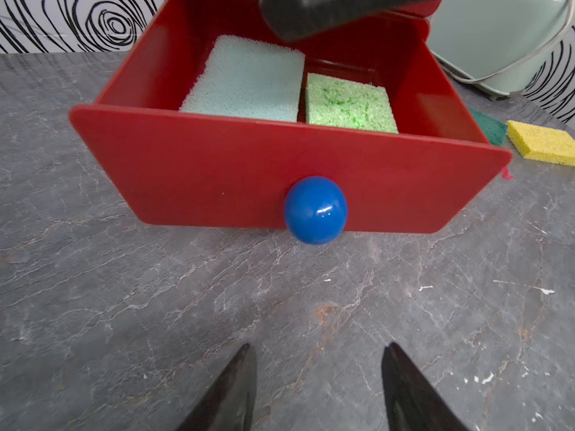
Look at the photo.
Query: Where's the bright green sponge at (351,105) relative to you, gripper frame, all three ways?
Result: The bright green sponge at (351,105) is 1.0 in right, 2.6 in up and 5.8 in forward.
